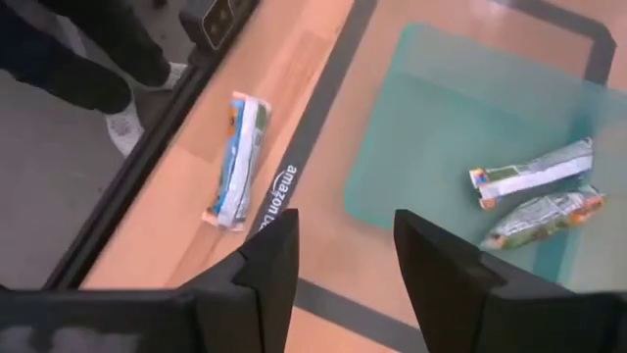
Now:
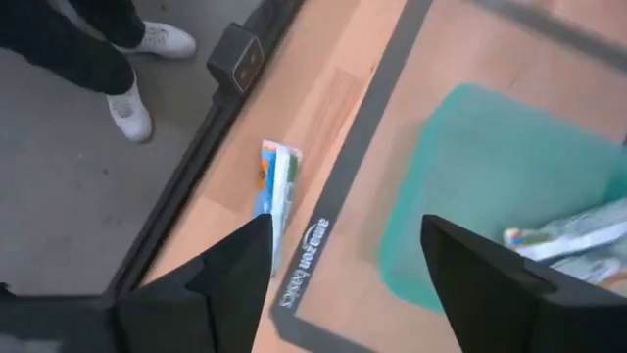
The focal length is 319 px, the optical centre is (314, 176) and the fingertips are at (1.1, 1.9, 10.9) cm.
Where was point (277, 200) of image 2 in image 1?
[245, 143]
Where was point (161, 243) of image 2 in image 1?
[133, 197]
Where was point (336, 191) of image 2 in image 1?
[304, 140]
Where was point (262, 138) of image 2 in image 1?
[232, 91]
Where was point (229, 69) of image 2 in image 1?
[198, 15]
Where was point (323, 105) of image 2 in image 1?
[291, 63]
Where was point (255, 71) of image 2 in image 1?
[226, 30]
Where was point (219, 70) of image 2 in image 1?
[191, 21]
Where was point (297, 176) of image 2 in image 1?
[266, 125]
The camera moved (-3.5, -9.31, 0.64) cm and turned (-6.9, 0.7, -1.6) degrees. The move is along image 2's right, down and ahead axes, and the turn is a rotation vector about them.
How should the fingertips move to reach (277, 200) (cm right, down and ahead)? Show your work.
In image 1: (245, 143)
Lens distortion: small
Without the rotation = (245, 143) rotated by (6.9, -0.7, 1.6) degrees = (241, 101)
Shift in y = 101 − 200 = -99 px
Pixels from centre = 101 − 176 = -75 px
Depth = (focal length × move down − pixels from centre × move ahead) / shift = (319 × (-9.31) − (-75) × 0.64) / (-99) = (-2969.89 − (-48)) / (-99) = -2921.89 / (-99) = 29.5 cm
Right of the camera = (x − centre x) × depth / focal length = (277 − 314) × 29.5 / 319 = -3.4 cm
Down from the camera = (y − centre y) × depth / focal length = (200 − 176) × 29.5 / 319 = 2.2 cm
From the fingertips = (right, down, depth) − fingertips = (-3.4, 2.2, 29.5) − (1.1, 1.9, 10.9) = (-4.5, 0.3, 18.6) cm
Between the fingers? no
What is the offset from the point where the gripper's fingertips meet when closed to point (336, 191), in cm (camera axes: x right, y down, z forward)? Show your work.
In image 1: (304, 140)
Lens distortion: small
Without the rotation = (304, 140) rotated by (6.9, -0.7, 1.6) degrees = (301, 100)
Shift in y = 100 − 191 = -91 px
Pixels from centre = 100 − 176 = -76 px
Depth = (focal length × move down − pixels from centre × move ahead) / shift = (319 × (-9.31) − (-76) × 0.64) / (-91) = (-2969.89 − (-48.64)) / (-91) = -2921.25 / (-91) = 32.1 cm
Right of the camera = (x − centre x) × depth / focal length = (336 − 314) × 32.1 / 319 = 2.2 cm
Down from the camera = (y − centre y) × depth / focal length = (191 − 176) × 32.1 / 319 = 1.5 cm
From the fingertips = (right, down, depth) − fingertips = (2.2, 1.5, 32.1) − (1.1, 1.9, 10.9) = (1.1, -0.4, 21.2) cm
Between the fingers? no
